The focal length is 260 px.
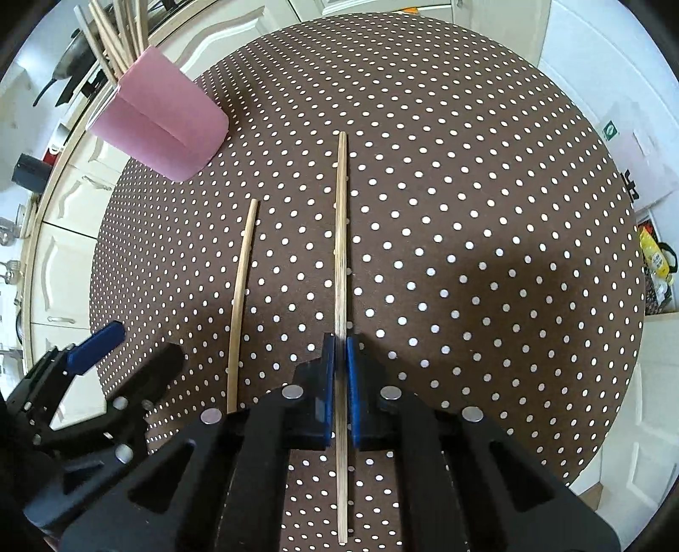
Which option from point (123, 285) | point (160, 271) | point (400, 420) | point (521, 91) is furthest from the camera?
point (123, 285)

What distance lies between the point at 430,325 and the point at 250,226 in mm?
101

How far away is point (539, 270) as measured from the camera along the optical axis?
86mm

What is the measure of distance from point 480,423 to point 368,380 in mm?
41

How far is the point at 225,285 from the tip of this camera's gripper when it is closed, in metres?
0.070

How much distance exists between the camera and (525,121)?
9.6cm

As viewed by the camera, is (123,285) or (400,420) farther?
(123,285)

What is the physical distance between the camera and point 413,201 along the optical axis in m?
0.109

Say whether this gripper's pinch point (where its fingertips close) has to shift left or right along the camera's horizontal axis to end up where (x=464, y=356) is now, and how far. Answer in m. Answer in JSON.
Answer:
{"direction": "right", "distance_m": 0.049}

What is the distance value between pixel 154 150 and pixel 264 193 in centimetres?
9.2

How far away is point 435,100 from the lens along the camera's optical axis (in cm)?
11.4

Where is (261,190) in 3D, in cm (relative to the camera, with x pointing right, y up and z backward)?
(-4.4, 4.9, -13.7)

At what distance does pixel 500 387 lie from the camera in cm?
8.4

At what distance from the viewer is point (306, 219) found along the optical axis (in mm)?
124

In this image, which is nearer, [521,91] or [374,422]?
[374,422]

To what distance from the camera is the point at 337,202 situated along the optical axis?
0.118 m

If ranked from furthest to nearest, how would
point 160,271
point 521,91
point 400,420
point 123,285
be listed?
1. point 123,285
2. point 160,271
3. point 521,91
4. point 400,420

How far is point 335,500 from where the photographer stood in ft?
0.303

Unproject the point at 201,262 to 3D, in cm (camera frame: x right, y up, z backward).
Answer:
(-8.2, 0.9, -14.2)

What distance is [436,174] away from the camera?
10.8 centimetres

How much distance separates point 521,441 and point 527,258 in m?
0.080

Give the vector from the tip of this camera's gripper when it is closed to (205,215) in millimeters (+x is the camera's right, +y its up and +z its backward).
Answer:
(-86, 76, -19)

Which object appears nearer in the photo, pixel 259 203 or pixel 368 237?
pixel 368 237

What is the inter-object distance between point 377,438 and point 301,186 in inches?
4.61

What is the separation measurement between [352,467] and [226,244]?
132mm

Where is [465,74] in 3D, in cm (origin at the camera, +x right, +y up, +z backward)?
(7.9, 12.5, -11.1)

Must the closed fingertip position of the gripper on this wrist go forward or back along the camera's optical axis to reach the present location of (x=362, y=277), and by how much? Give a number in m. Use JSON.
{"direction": "back", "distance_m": 0.019}
